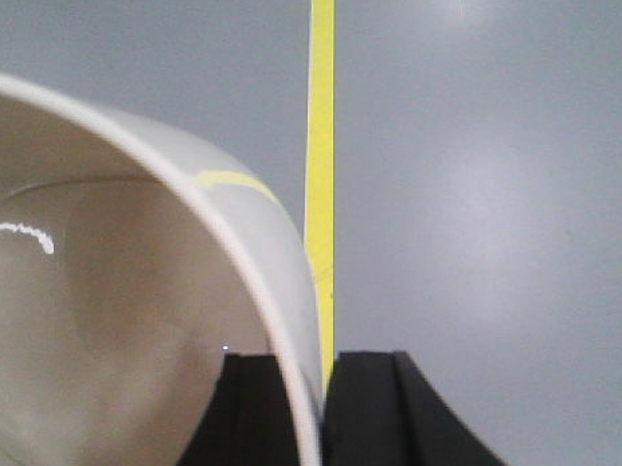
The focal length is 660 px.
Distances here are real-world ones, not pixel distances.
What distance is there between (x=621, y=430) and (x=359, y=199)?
642 mm

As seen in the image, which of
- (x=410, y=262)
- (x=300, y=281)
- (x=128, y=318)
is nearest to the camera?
(x=300, y=281)

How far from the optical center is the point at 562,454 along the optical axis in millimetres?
1173

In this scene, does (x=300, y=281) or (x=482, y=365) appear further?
(x=482, y=365)

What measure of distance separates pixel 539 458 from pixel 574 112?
600mm

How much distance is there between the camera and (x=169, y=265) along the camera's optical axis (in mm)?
187

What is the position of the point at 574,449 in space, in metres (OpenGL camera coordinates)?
(0.461, -0.379, -1.177)

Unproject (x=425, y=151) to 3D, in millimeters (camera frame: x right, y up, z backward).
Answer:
(177, 127, -1024)

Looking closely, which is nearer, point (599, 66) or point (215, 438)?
point (215, 438)

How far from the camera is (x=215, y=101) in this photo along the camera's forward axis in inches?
41.89

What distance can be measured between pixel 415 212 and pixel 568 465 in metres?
0.540

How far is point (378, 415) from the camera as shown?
9.5 cm

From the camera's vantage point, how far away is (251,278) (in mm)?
94

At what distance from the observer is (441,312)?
1.196 metres

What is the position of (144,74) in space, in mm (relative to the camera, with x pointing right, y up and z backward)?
(-269, 257, -1074)

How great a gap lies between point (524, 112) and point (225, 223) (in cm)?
104.5

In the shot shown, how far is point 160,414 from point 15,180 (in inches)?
2.91

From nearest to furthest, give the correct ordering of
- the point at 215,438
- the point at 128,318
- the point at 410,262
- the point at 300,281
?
the point at 215,438
the point at 300,281
the point at 128,318
the point at 410,262

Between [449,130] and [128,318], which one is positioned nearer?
[128,318]

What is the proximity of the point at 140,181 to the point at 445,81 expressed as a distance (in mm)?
924

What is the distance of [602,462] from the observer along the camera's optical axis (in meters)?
1.159

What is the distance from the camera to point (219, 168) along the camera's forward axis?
0.413 ft

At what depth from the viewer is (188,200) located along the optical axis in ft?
0.311
